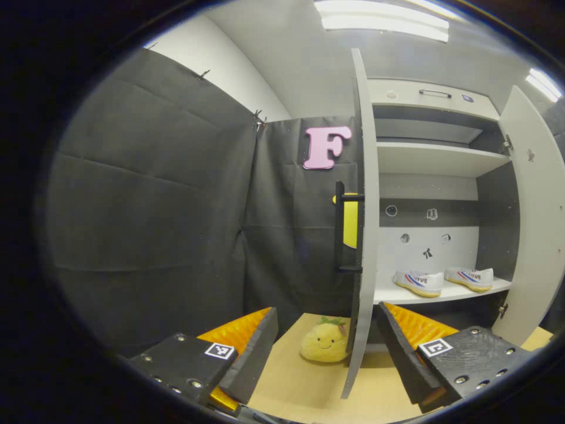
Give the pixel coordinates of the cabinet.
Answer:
[436,159]

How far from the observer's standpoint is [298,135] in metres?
0.356

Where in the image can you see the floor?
(296, 388)

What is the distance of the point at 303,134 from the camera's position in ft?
1.156

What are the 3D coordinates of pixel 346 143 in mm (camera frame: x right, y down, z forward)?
(118, -150, 322)

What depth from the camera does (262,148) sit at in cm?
36.8

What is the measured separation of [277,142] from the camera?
364 millimetres

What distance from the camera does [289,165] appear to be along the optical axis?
0.347 metres

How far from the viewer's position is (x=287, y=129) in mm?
365

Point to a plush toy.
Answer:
(323, 343)

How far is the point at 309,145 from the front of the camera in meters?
0.344

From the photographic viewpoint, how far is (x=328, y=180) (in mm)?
323

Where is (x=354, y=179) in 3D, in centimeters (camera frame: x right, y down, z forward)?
(12.4, -6.5, 31.0)
